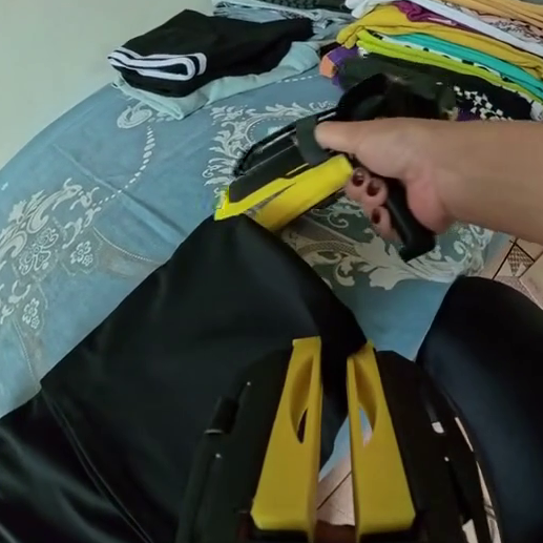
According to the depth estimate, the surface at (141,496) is 28.8 centimeters from the camera.
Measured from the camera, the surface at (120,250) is 51.5 centimeters away.
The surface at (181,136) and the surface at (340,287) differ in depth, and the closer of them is the surface at (340,287).
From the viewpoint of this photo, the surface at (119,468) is 30.7 centimeters away.
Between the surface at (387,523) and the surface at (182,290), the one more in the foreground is the surface at (387,523).
